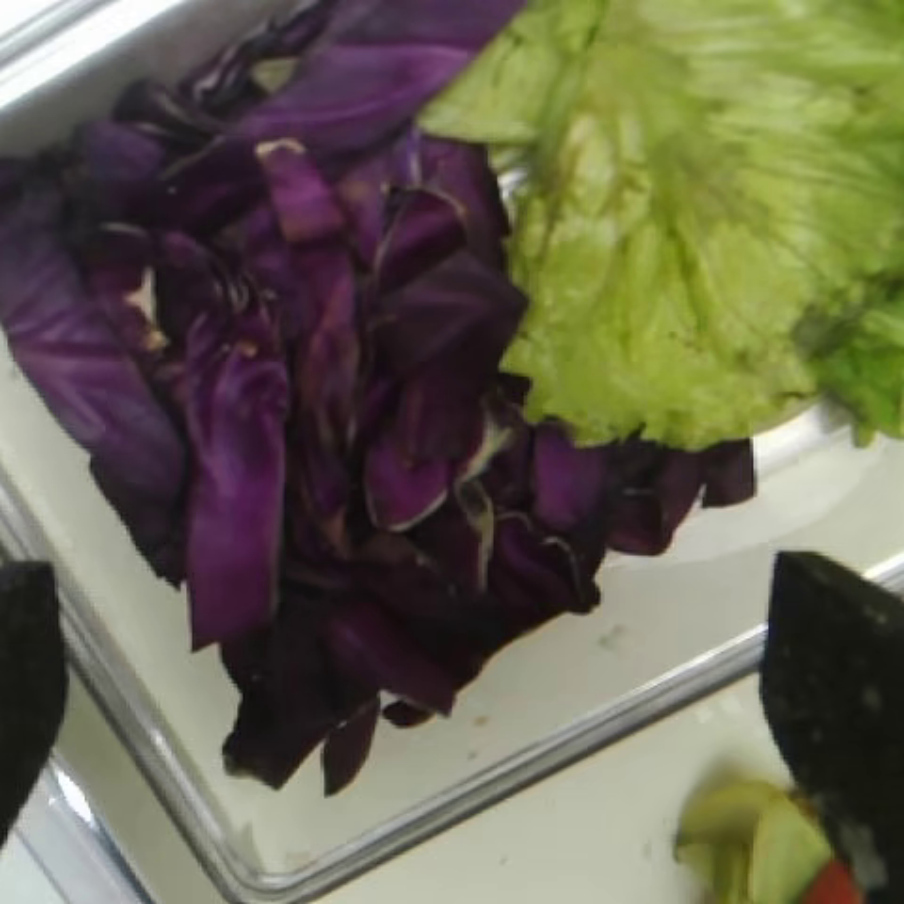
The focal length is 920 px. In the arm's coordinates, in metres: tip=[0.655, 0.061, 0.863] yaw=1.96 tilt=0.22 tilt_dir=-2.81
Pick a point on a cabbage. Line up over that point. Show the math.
Cabbage: at (315, 469)
Going straight down, the gripper lands at: (408, 520)
Offset right in the picture ≈ -0.016 m
Offset up in the picture ≈ 0.011 m
Picture right, in the arm's axes = (cos(yaw), sin(yaw)) = (cos(1.96), sin(1.96)) = (-0.379, 0.925)
Picture up, in the arm's axes = (-sin(yaw), cos(yaw)) = (-0.925, -0.379)
Move = offset right · picture right + offset up · picture up = -0.016 · (-0.379, 0.925) + 0.011 · (-0.925, -0.379) = (-0.004, -0.019) m
Target = tip + move = (0.655, 0.061) + (-0.004, -0.019) = (0.651, 0.042) m
Distance to move = √((-0.004)² + (-0.019)²) = 0.019 m
Lined up to begin with (within 0.02 m)? 0.019 < 0.02, so yes
